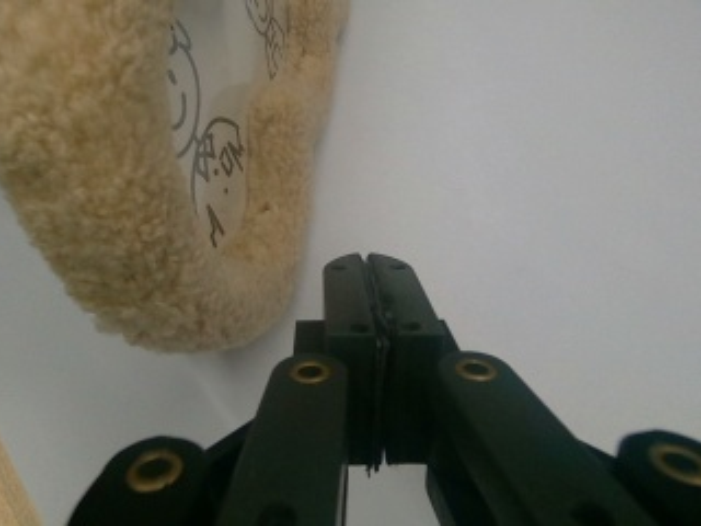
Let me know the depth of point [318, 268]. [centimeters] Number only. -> 18.9
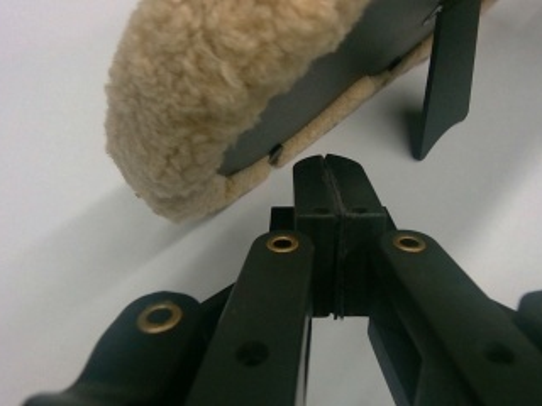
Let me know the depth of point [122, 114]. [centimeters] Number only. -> 8.6
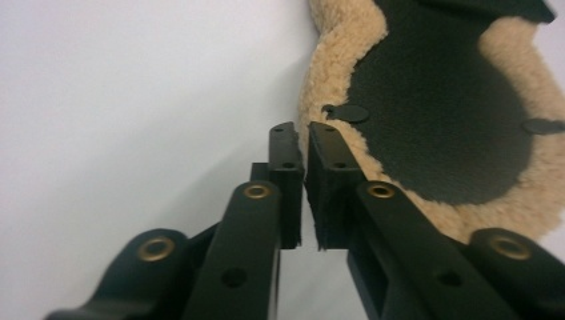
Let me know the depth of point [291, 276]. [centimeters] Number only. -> 12.6
